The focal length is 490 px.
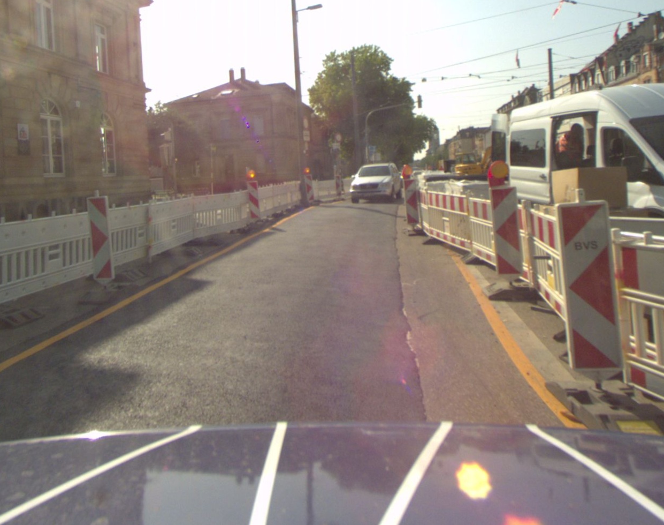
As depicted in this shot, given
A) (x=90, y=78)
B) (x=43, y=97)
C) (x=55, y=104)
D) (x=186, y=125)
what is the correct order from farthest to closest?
(x=186, y=125)
(x=90, y=78)
(x=55, y=104)
(x=43, y=97)

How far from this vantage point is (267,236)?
11.8m

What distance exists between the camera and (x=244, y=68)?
52.3 meters

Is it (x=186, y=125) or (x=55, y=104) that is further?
(x=186, y=125)

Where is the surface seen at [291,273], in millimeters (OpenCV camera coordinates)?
(-722, 159, 8207)

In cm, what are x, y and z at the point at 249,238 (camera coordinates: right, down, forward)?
(-208, -59, 1183)

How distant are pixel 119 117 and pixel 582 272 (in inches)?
822

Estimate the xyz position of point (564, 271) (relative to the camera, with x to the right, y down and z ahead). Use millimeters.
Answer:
(1395, 33, 3201)

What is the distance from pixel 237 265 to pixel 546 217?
15.7 feet

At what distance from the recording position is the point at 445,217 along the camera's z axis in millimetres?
8953

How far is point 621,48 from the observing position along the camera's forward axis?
227 ft

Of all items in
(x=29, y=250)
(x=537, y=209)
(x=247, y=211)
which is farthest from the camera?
(x=247, y=211)

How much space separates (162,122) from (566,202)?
41.6 meters

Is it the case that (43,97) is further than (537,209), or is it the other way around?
(43,97)

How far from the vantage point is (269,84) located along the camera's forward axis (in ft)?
170

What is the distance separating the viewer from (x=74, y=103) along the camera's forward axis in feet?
52.7

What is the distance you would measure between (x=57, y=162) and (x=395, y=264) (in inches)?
529

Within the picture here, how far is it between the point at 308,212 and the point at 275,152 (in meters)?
32.2

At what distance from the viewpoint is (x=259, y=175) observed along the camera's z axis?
4943cm

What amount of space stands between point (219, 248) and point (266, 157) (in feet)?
133

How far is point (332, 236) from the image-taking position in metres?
12.2

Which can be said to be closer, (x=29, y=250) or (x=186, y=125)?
(x=29, y=250)

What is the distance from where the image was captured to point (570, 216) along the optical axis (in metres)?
5.65
